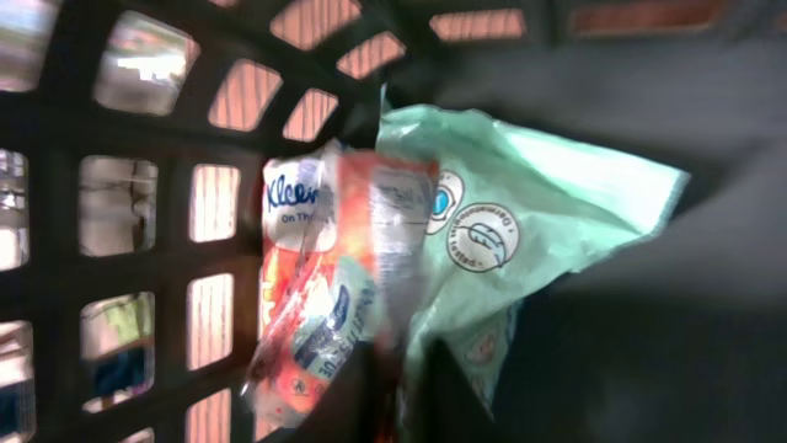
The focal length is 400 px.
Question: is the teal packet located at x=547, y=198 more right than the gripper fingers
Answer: yep

